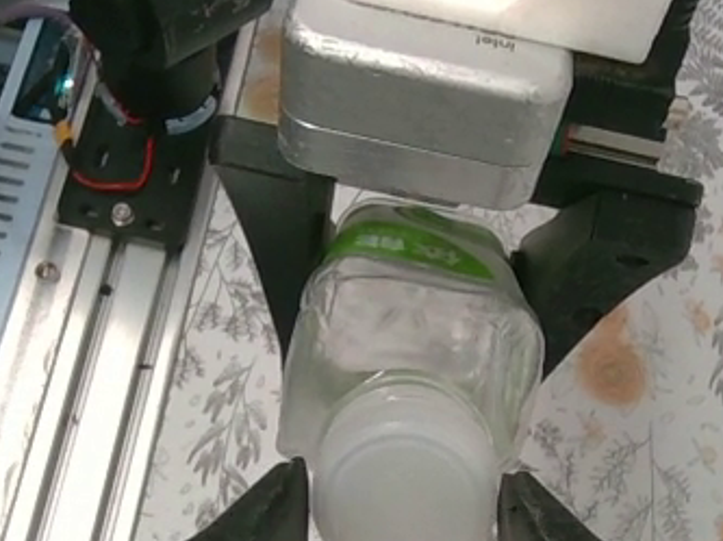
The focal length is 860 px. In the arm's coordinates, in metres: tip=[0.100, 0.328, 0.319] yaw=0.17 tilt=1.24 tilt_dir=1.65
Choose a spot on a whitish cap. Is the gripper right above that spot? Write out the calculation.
Whitish cap: pixel (398, 481)
Going straight down, the gripper lands at: (402, 488)
Gap right in the image ≈ -0.001 m
Gap up in the image ≈ 0.001 m
Image right, in the arm's axes = (cos(yaw), sin(yaw)) = (cos(0.17), sin(0.17)) = (0.986, 0.169)
Image up, in the arm's axes = (-sin(yaw), cos(yaw)) = (-0.169, 0.986)
Move = gap right × image right + gap up × image up = -0.001 × (0.986, 0.169) + 0.001 × (-0.169, 0.986) = (-0.001, 0.001) m
New position = tip + move = (0.100, 0.328) + (-0.001, 0.001) = (0.099, 0.329) m
Length of the move = √((-0.001)² + 0.001²) = 0.001 m
Lined up (within 0.02 m)? 0.001 < 0.02, so yes
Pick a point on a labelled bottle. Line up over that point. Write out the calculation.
Labelled bottle: pixel (413, 322)
Going straight down, the gripper lands at: (402, 488)
Gap right in the image ≈ 0.004 m
Gap up in the image ≈ 0.038 m
Image right, in the arm's axes = (cos(yaw), sin(yaw)) = (cos(0.17), sin(0.17)) = (0.986, 0.169)
Image up, in the arm's axes = (-sin(yaw), cos(yaw)) = (-0.169, 0.986)
Move = gap right × image right + gap up × image up = 0.004 × (0.986, 0.169) + 0.038 × (-0.169, 0.986) = (-0.002, 0.038) m
New position = tip + move = (0.100, 0.328) + (-0.002, 0.038) = (0.098, 0.366) m
Length of the move = √((-0.002)² + 0.038²) = 0.038 m
Lined up before moving (within 0.02 m)? 0.038 ≥ 0.02, so no
